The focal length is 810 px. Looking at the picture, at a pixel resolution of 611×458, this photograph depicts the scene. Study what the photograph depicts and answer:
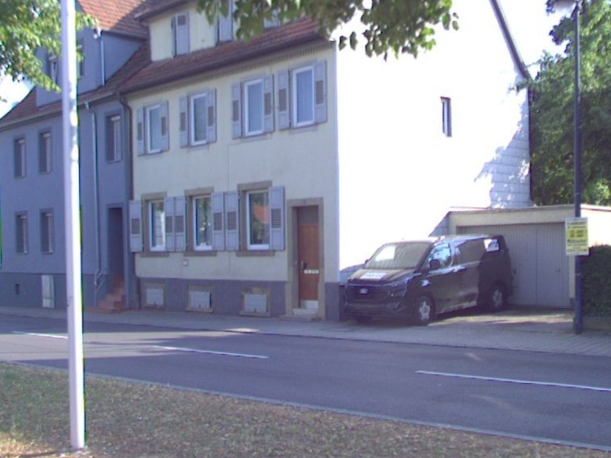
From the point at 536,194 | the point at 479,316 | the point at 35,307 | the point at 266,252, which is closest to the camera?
the point at 479,316

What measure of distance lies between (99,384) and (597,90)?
1150cm

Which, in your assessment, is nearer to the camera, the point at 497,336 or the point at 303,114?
the point at 497,336

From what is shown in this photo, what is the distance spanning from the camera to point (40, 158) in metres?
31.1

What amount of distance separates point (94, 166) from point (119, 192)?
179 centimetres

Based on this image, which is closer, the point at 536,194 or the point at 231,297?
the point at 231,297

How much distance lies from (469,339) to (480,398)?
7.03 m

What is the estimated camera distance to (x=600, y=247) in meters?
15.2

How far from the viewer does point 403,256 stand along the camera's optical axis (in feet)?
65.6

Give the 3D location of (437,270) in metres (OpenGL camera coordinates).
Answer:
(3.00, -0.91, -18.16)

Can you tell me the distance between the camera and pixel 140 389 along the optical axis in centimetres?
867

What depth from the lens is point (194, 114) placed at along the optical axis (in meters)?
24.2

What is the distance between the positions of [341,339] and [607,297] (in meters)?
5.29

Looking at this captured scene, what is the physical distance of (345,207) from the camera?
19.8 m

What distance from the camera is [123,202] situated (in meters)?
26.5

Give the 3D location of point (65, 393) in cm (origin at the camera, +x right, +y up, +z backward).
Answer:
(-257, -172, -859)

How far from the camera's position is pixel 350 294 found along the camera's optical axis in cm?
1832

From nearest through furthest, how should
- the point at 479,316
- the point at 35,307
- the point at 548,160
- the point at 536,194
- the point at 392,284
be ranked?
the point at 392,284 < the point at 479,316 < the point at 548,160 < the point at 536,194 < the point at 35,307

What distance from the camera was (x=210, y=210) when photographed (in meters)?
24.6

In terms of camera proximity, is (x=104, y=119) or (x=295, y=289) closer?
(x=295, y=289)

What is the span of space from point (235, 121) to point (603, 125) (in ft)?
35.7

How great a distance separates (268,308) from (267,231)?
203 centimetres

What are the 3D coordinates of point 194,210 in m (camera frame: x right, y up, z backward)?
(-3.32, 0.55, -24.32)
